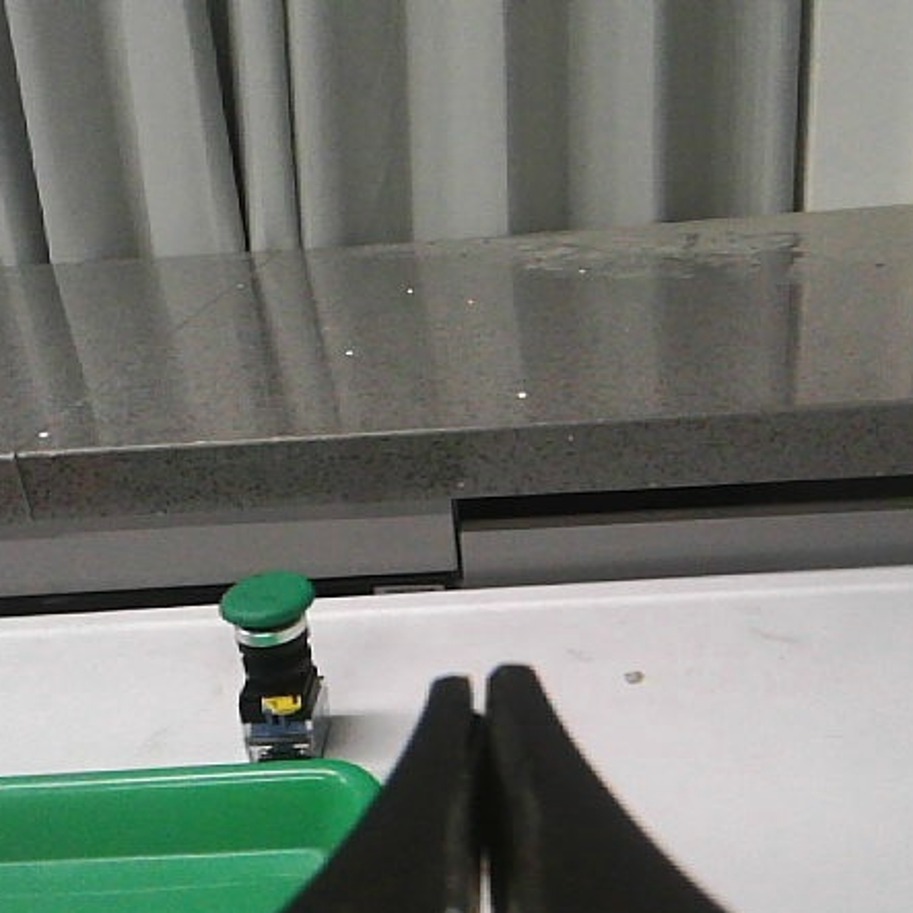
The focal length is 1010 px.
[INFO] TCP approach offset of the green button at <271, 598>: 27.1 cm
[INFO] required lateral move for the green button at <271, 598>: left
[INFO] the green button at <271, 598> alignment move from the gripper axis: left: 8.8 cm, down: 12.3 cm
